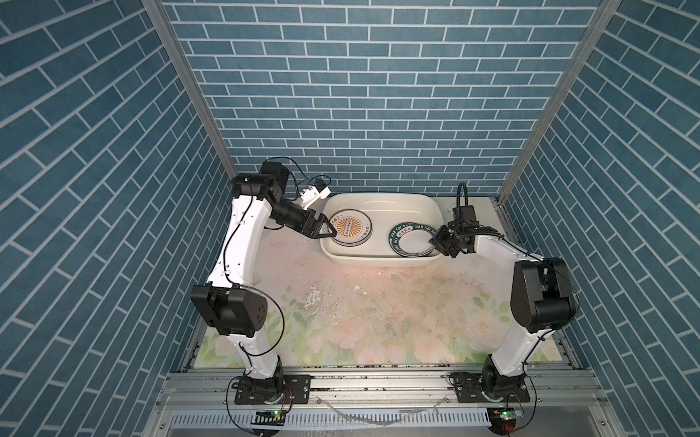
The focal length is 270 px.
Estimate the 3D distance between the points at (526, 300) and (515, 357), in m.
0.178
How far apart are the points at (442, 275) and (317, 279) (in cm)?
45.8
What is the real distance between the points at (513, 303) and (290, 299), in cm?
68.5
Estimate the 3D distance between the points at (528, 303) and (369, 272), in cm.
57.2
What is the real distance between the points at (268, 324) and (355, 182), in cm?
66.8
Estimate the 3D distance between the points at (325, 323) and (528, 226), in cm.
87.8
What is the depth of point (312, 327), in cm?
86.8
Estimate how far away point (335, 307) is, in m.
0.910
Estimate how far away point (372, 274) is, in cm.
99.3
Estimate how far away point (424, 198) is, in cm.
112.9
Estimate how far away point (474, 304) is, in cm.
92.1
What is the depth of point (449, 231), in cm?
90.0
